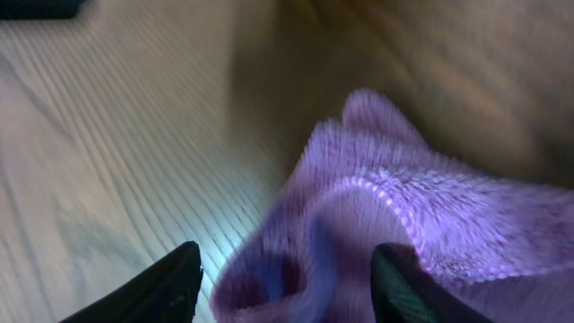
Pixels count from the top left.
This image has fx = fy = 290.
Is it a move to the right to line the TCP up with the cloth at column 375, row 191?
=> yes
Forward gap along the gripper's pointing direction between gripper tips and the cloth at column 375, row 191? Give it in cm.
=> 2.5
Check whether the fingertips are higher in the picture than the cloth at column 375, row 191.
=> no
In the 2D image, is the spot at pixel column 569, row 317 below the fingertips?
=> yes
